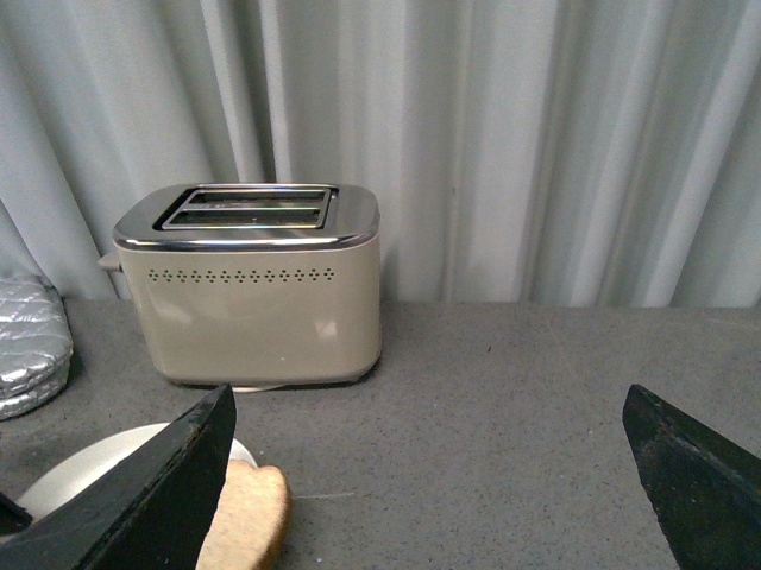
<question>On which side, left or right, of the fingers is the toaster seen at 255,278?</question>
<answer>left</answer>
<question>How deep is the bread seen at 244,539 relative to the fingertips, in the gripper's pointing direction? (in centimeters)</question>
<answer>11.5</answer>
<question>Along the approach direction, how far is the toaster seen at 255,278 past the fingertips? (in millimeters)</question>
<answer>302</answer>
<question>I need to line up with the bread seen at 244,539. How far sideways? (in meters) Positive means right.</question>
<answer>-0.101</answer>
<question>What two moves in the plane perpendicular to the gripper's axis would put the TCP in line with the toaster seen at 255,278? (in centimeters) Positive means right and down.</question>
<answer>-12.4, 13.6</answer>
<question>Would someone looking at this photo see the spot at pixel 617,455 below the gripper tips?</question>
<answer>yes</answer>
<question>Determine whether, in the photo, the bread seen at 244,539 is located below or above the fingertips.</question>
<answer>below</answer>
